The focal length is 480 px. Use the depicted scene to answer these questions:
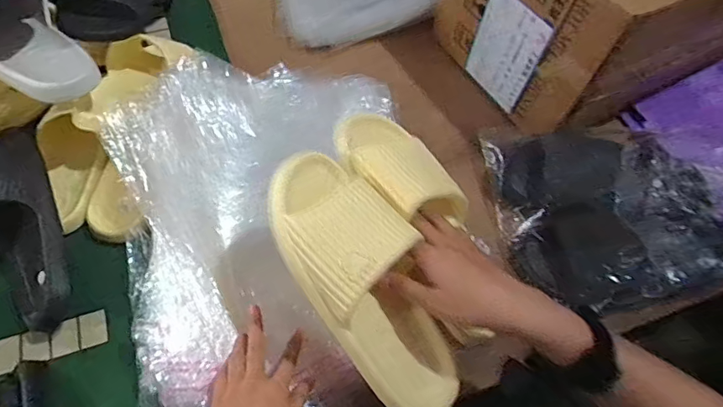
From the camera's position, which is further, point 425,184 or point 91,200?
point 91,200

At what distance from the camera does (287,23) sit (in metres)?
0.780

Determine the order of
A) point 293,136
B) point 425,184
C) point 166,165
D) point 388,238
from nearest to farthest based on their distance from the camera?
point 388,238 < point 425,184 < point 166,165 < point 293,136

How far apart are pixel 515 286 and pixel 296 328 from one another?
0.764ft

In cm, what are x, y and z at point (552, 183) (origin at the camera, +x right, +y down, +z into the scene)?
(24.0, -2.5, 63.0)

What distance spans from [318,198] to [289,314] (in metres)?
0.153

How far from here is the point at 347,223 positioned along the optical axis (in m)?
0.430

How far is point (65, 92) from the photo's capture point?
1.646ft

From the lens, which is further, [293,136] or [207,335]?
[293,136]

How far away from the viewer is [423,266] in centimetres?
42.7

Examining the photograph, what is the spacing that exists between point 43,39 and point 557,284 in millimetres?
691

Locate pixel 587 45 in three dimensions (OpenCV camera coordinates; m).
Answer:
(0.264, -0.186, 0.583)

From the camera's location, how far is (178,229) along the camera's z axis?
0.518m

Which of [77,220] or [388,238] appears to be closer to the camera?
[388,238]

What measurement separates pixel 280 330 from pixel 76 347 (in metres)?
0.227

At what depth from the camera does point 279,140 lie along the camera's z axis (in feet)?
2.084

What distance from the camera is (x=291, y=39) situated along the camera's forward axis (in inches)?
30.31

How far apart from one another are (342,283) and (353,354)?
0.069 m

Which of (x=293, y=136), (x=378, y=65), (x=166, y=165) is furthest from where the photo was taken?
(x=378, y=65)

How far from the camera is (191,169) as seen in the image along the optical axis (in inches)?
22.05

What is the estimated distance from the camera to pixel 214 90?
2.007 ft

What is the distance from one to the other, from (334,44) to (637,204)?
49.0 cm

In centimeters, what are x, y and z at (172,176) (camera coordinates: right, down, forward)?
(-22.1, -3.2, 54.0)
